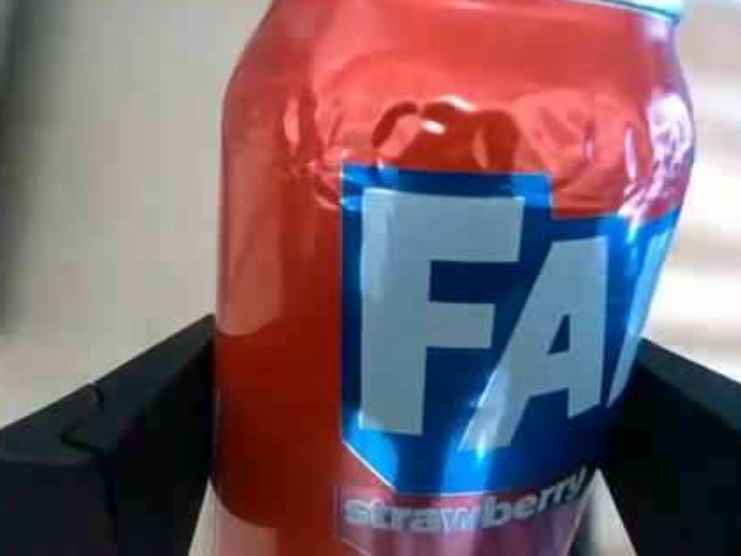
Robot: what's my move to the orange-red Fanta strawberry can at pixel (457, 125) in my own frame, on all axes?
0.001 meters to the right, then 0.046 meters up, then 0.032 meters back
